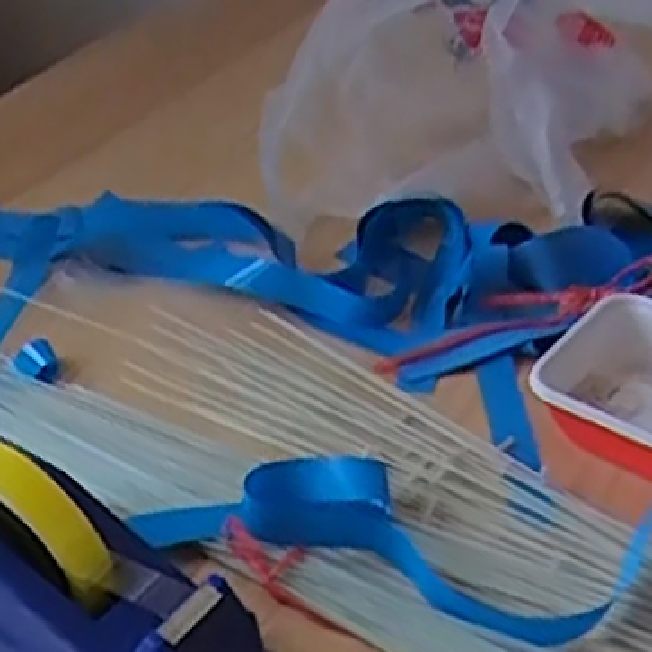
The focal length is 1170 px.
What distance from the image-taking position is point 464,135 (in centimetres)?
94.6

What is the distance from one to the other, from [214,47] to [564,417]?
30.80 inches

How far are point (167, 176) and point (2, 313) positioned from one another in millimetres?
580

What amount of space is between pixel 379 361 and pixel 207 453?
0.467ft

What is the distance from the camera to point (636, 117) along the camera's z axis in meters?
0.964

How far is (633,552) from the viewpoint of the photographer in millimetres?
622

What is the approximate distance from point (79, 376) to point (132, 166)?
698mm

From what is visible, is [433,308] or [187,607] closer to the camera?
[187,607]

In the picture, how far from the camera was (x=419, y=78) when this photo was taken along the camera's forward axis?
95.0cm

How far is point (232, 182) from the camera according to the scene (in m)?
1.306

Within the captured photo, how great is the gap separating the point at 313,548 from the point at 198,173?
79.2cm

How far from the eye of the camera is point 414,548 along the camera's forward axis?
2.040 feet

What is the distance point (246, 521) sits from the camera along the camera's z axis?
2.095 ft

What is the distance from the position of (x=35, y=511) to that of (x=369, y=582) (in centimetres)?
18.2

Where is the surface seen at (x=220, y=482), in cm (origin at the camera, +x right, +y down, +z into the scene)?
(-6.2, 9.2, 68.7)

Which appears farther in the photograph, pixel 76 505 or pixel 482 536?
pixel 482 536

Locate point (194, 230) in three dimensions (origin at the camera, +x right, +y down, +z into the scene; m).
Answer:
(-0.097, -0.071, 0.888)

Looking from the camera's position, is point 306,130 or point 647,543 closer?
point 647,543

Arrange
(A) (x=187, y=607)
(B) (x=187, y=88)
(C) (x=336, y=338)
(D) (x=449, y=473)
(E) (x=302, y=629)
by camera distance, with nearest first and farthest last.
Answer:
(A) (x=187, y=607) → (E) (x=302, y=629) → (D) (x=449, y=473) → (C) (x=336, y=338) → (B) (x=187, y=88)

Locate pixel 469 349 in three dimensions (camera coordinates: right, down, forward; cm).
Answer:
(9.5, 1.5, 76.8)

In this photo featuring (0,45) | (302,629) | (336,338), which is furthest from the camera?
(0,45)

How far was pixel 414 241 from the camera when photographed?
864 mm

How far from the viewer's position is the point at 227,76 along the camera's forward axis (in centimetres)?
130.9
